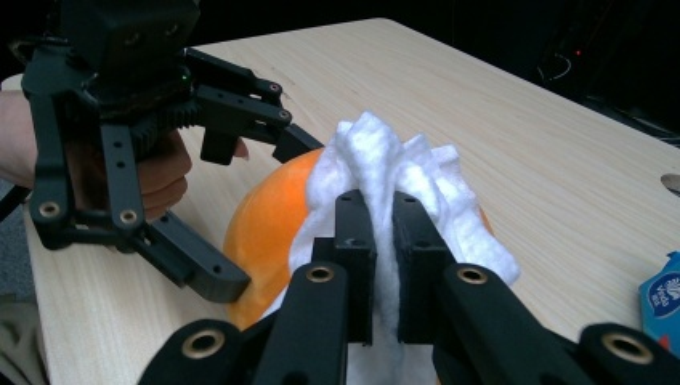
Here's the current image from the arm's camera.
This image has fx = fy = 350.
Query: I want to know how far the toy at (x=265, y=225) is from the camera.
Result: 12.6 cm.
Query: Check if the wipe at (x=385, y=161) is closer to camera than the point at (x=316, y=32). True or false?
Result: True.
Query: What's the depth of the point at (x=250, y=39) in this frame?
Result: 54.7 cm.
